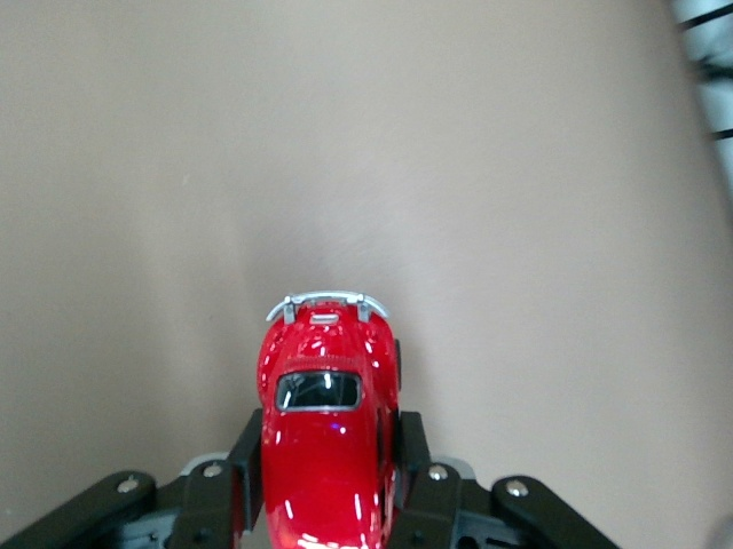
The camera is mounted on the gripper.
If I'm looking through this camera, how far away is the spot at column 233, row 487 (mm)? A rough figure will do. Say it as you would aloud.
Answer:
One hundred eleven millimetres
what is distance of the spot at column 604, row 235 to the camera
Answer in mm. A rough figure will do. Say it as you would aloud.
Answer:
Two hundred sixty-eight millimetres
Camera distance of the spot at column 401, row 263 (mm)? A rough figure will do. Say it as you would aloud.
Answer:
Two hundred sixty-four millimetres
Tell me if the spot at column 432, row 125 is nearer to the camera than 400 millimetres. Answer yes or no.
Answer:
Yes
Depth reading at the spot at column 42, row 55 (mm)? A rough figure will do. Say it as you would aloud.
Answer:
Two hundred sixty-five millimetres
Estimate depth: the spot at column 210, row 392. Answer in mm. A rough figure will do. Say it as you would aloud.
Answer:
Two hundred fifty-seven millimetres
